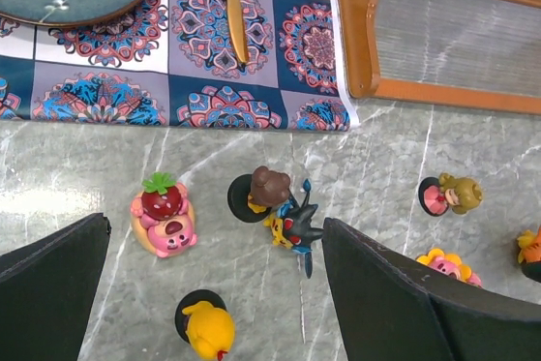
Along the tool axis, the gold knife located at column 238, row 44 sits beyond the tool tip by 27cm.
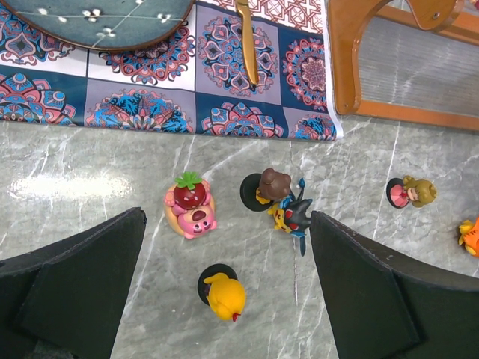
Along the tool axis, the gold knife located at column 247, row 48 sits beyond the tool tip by 29cm.
